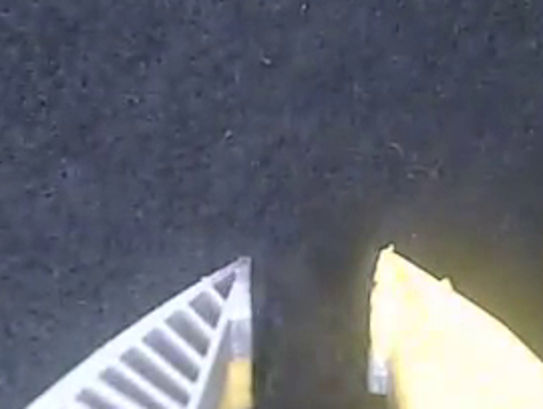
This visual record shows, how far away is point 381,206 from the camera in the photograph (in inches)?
5.90

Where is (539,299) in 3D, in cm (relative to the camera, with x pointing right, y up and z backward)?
(4.5, -1.6, -15.2)

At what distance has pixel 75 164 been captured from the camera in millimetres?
147

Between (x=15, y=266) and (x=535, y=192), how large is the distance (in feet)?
0.279

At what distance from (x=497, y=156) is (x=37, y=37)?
77mm

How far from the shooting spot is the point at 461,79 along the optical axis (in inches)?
5.95

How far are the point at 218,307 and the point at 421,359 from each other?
27mm

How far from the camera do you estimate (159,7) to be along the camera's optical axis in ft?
0.484

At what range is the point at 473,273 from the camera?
0.495 feet

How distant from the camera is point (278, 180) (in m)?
0.149

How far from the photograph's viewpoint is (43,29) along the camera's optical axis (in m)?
0.146

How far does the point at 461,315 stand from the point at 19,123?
0.074 meters

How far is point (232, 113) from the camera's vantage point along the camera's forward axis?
5.84 inches

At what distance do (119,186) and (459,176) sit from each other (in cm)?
5.5

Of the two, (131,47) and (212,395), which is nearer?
(212,395)

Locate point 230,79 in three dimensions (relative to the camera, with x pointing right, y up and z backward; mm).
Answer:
(-7, 20, -148)

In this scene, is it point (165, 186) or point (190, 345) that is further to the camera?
point (165, 186)

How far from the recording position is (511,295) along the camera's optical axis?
151mm

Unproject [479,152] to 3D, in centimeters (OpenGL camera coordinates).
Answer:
(3.5, 0.9, -15.1)

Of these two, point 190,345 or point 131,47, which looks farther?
point 131,47

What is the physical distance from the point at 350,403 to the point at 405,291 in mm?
30
